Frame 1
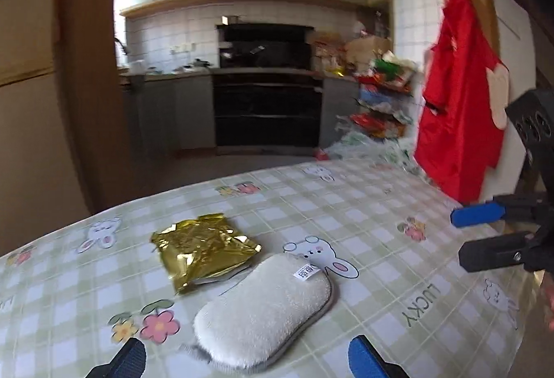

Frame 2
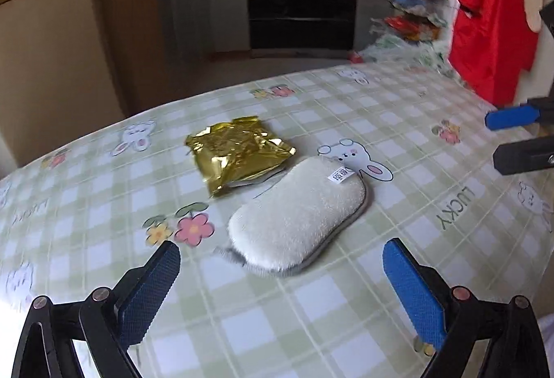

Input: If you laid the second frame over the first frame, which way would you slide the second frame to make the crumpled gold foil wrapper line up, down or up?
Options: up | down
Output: down
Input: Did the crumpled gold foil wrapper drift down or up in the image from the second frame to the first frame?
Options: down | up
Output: down
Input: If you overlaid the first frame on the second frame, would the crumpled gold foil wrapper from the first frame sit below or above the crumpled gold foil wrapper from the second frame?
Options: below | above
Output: below
